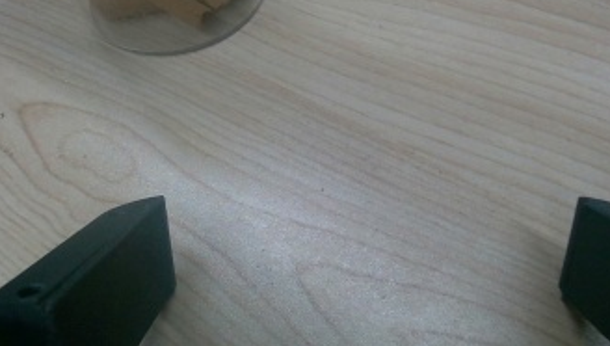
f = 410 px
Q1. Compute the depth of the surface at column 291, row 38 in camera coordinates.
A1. It's 6.3 inches away.

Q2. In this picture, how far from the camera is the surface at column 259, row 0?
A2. The surface at column 259, row 0 sits about 6.7 inches away.

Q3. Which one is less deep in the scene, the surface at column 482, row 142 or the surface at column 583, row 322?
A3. Pretty sure it's the surface at column 583, row 322.

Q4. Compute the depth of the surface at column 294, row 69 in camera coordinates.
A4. Estimated at 6.0 inches.

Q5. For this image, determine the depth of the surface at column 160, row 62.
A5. 6.3 inches from the camera.

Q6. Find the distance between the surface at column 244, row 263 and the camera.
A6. 4.6 inches from the camera.

